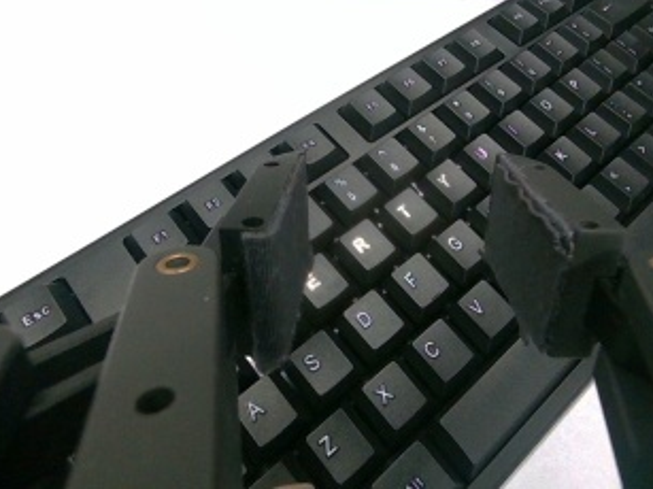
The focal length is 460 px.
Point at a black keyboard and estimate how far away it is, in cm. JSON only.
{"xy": [592, 79], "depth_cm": 18.8}
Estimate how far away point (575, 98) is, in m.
0.179
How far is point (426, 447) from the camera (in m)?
0.119
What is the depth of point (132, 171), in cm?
17.2
